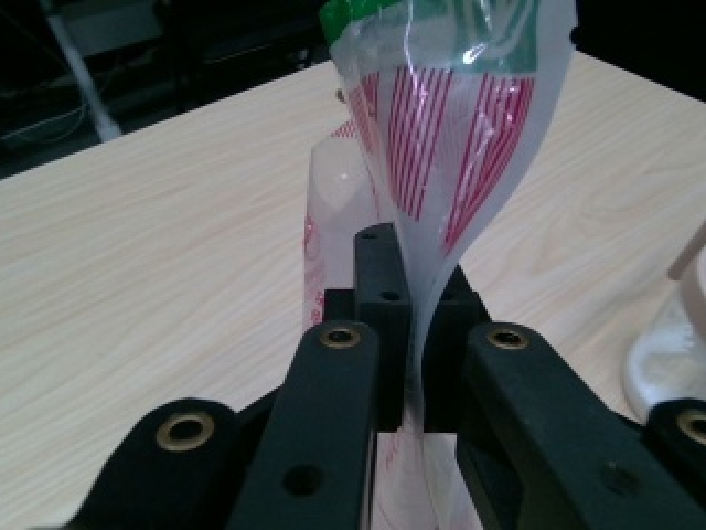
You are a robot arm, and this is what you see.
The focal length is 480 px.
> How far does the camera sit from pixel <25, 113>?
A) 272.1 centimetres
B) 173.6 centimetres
B
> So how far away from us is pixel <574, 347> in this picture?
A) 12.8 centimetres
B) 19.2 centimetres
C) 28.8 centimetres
C
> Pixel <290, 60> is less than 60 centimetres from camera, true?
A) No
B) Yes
A
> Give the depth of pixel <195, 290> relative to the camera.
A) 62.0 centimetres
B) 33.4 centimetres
B
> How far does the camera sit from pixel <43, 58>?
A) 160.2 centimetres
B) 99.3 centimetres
A
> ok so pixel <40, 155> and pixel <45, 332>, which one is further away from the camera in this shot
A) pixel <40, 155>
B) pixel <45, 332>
A
